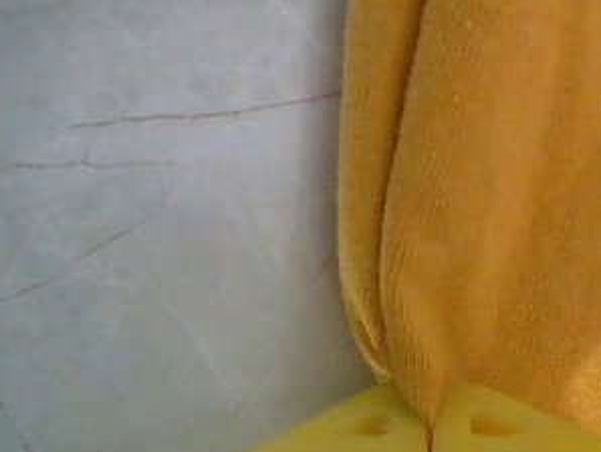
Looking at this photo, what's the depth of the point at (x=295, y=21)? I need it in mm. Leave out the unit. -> 80
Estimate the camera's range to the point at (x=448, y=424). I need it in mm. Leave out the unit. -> 78
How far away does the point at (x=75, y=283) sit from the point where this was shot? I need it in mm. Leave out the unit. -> 78
